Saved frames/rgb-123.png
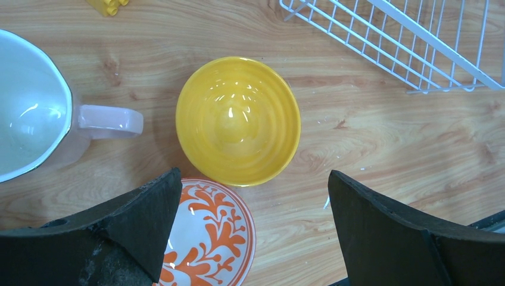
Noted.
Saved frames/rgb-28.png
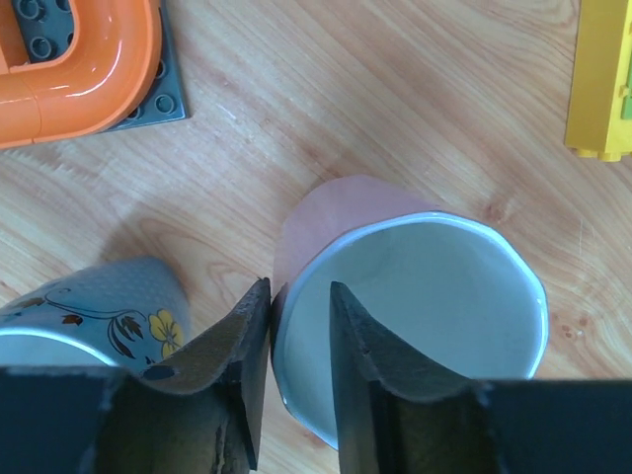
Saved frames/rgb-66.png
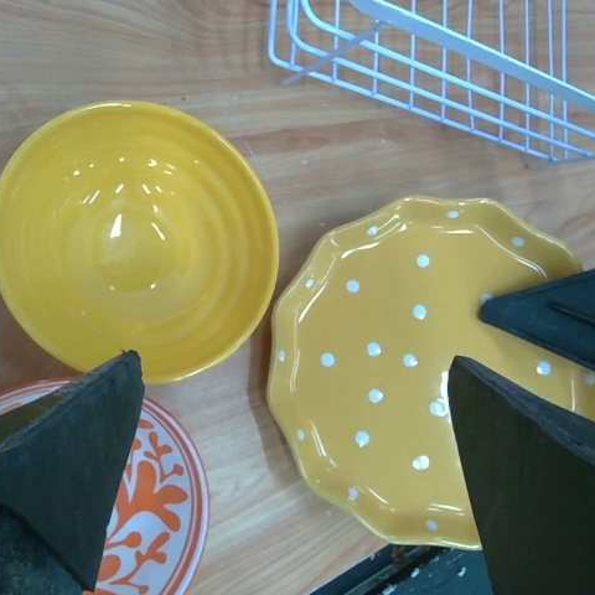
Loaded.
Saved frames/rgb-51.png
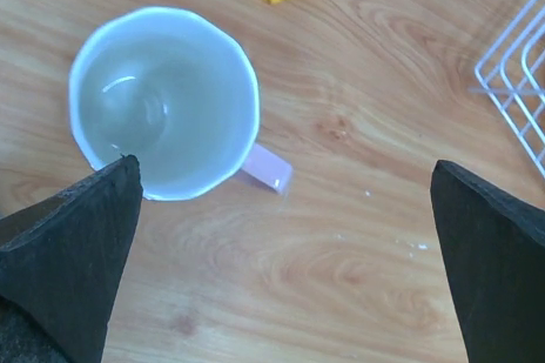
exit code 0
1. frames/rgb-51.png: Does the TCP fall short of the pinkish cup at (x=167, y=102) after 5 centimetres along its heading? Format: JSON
{"estimate": true}
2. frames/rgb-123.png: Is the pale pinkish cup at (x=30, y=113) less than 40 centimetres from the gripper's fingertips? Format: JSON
{"estimate": true}
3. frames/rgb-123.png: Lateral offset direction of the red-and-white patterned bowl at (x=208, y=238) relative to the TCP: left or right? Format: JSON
{"estimate": "left"}
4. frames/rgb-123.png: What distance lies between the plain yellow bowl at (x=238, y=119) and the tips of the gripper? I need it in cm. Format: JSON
{"estimate_cm": 13.8}
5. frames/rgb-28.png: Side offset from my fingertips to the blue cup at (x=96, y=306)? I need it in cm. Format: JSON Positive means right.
{"right_cm": -7.3}
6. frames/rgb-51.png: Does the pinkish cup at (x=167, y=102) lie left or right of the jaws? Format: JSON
{"estimate": "left"}
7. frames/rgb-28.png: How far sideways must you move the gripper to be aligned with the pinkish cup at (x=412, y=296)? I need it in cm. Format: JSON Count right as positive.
{"right_cm": 4.8}
